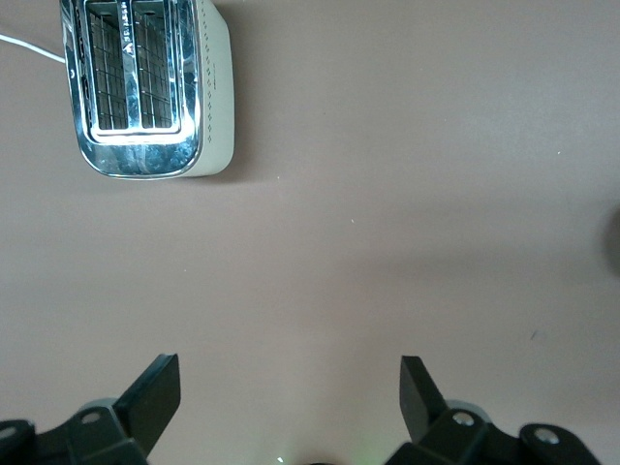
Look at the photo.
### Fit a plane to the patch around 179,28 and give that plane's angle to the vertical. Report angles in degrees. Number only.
87

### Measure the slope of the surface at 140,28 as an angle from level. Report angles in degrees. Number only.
56

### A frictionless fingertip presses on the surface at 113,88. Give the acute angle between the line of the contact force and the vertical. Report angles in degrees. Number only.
80

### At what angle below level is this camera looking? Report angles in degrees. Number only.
81

